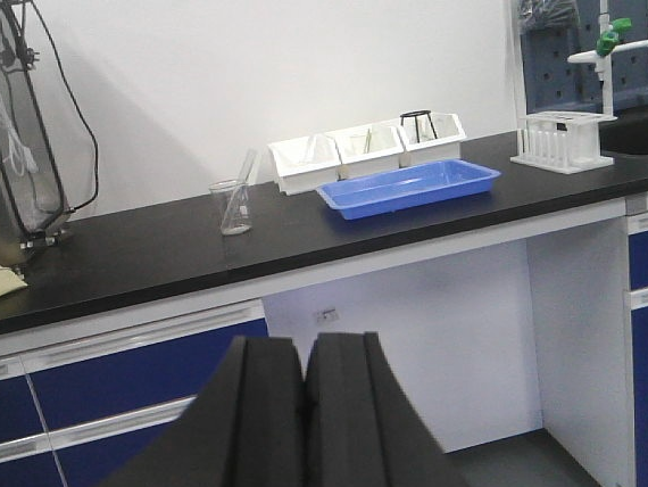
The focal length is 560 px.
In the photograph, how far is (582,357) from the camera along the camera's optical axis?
1.269 meters

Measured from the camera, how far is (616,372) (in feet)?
3.806

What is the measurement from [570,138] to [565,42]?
0.673 meters

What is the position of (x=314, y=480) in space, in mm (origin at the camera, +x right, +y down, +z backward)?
(-1, 31, -75)

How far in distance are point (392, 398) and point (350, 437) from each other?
13 millimetres

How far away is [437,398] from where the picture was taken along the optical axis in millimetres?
1459

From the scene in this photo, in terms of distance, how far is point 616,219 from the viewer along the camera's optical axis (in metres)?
1.042

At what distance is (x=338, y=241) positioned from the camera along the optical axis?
93.6 centimetres

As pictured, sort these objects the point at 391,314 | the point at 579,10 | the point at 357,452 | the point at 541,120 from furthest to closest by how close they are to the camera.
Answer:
the point at 579,10 → the point at 391,314 → the point at 541,120 → the point at 357,452

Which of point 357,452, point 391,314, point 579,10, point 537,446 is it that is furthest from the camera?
point 579,10

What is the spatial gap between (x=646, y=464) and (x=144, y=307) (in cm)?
104.2

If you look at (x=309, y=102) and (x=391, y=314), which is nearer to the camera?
(x=391, y=314)

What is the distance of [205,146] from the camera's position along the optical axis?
1.562 meters

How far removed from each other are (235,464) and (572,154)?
117.0cm

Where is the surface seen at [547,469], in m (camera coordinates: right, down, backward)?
(0.551, 0.557, -1.424)

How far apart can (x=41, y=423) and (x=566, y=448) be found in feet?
3.962

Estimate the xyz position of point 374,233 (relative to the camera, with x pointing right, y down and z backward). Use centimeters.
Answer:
(8.6, -1.6, -94.6)

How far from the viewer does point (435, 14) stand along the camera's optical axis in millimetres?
1575

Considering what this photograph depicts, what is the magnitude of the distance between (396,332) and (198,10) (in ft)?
3.235

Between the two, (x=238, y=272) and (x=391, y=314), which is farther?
(x=391, y=314)

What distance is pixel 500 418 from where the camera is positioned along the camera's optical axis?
1.505 metres

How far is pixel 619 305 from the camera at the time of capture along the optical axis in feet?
3.605
